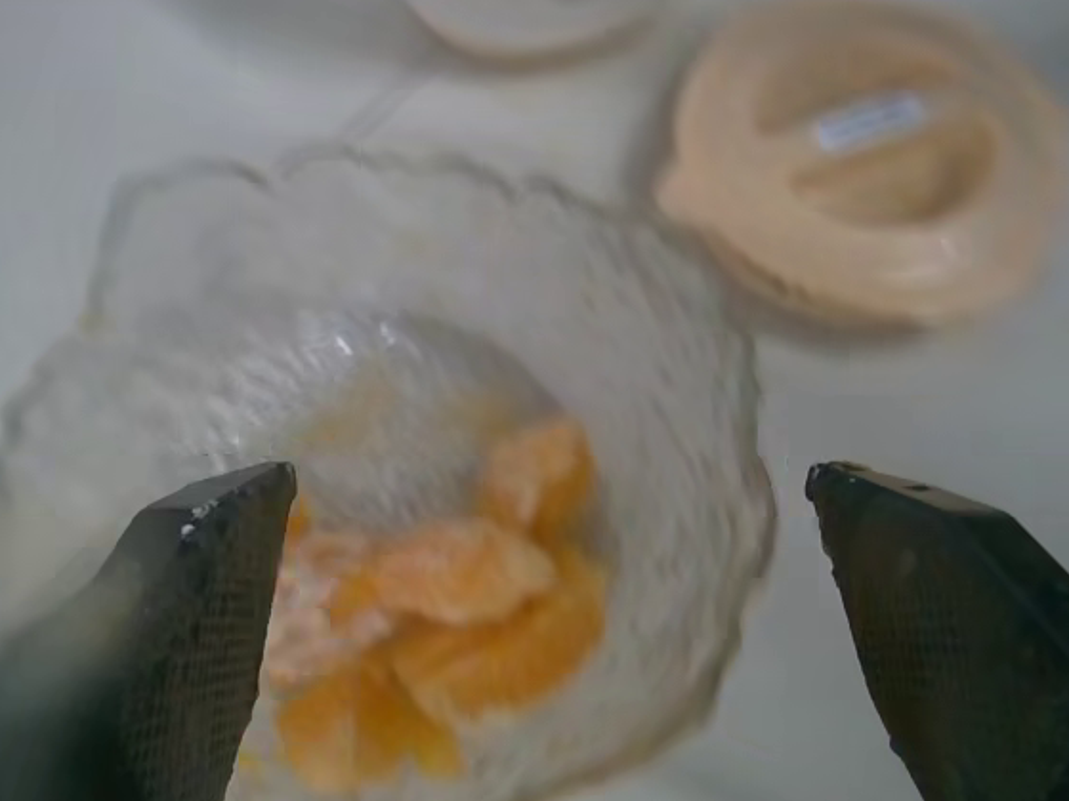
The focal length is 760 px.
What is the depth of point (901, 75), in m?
0.272
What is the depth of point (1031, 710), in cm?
6.1
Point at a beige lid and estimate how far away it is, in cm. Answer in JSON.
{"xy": [871, 157], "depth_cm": 25.9}
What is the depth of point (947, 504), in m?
0.076
